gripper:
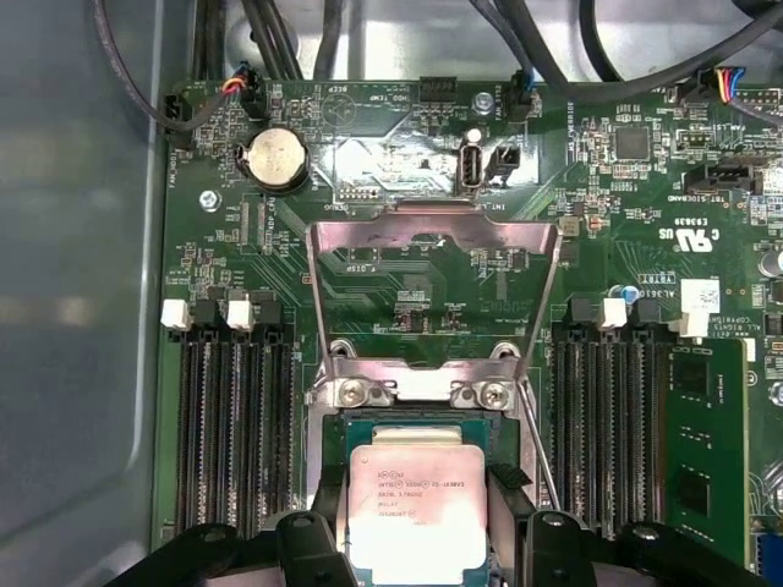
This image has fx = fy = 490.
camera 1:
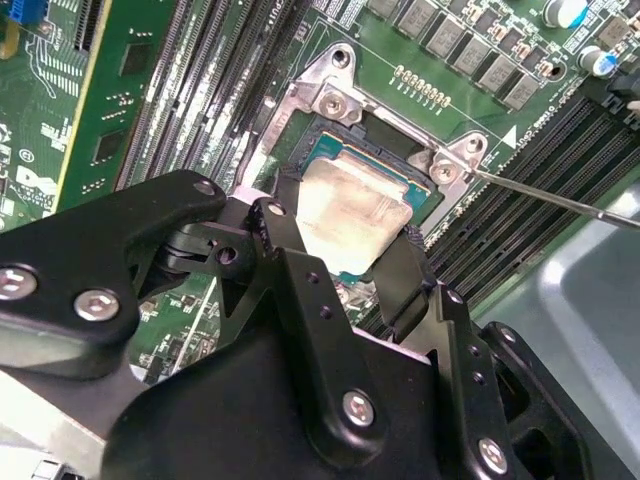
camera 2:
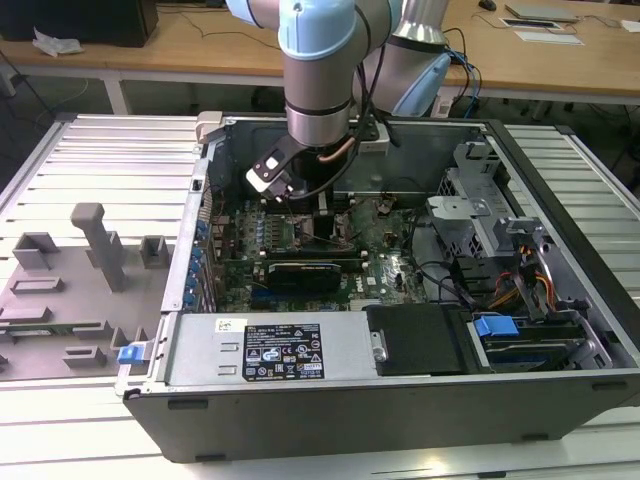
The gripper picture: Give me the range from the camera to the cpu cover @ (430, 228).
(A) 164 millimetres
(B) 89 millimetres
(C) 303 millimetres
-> A
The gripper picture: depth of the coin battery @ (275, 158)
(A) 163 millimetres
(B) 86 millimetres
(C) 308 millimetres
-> A
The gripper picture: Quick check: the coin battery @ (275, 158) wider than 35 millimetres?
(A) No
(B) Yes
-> A
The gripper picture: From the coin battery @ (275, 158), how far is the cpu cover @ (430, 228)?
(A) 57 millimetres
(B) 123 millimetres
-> A
